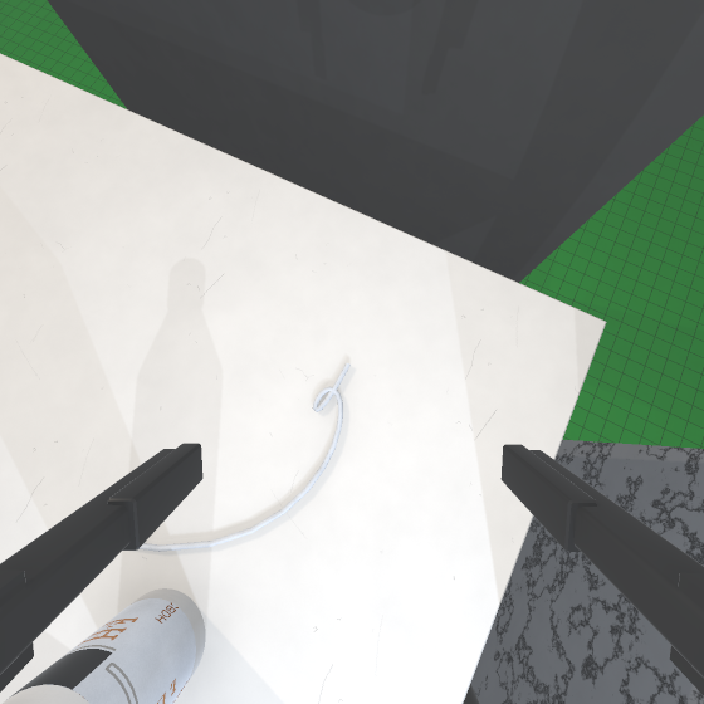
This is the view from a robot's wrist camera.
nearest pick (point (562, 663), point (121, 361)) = Point (121, 361)
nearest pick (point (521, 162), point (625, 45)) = Point (625, 45)
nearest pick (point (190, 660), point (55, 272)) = Point (190, 660)
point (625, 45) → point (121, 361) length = 55.7 centimeters
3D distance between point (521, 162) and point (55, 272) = 58.1 centimeters
